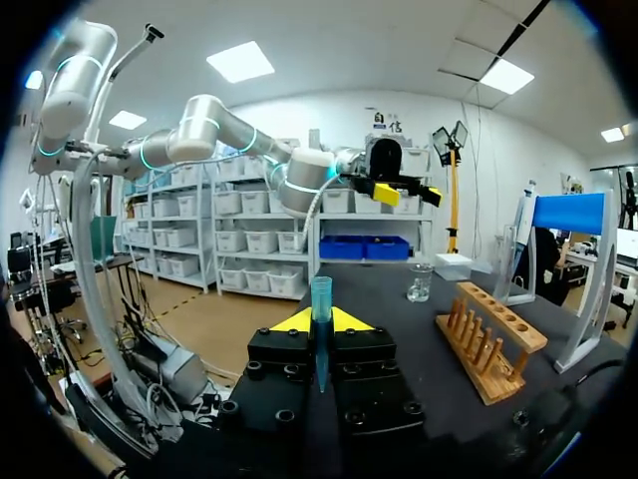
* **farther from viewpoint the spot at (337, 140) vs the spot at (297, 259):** The spot at (337, 140)
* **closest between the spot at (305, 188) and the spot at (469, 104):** The spot at (305, 188)
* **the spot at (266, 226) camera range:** 8.4 feet
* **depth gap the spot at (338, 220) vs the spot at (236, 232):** 1.2 feet
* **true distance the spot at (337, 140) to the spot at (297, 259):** 4.9 feet
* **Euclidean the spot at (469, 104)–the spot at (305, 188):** 10.3 feet
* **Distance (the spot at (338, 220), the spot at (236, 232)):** 3.9 feet
